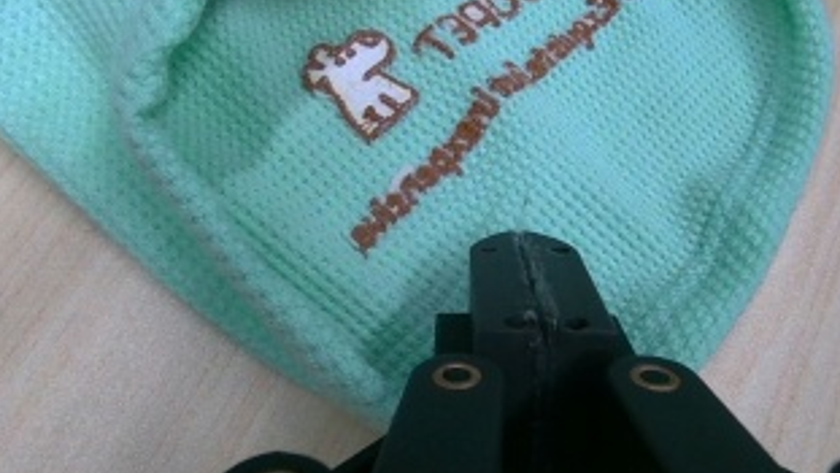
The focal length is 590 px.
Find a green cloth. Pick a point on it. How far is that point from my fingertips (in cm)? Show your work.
Where the fingertips would meet: at (517, 285), depth ≈ 11.4 cm
Green cloth: at (309, 114), depth ≈ 11.8 cm
Ahead = object depth - fingertip depth = 11.8 - 11.4 = 0.4 cm
Right of the fingertips ≈ -4.2 cm
Down from the fingertips ≈ -3.4 cm
Distance = √(ahead² + right² + down²) = √(0.4² + (-4.2)² + (-3.4)²) = 5.4 cm
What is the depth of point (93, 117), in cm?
9.9
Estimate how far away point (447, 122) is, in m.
0.12
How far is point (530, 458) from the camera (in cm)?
7.5
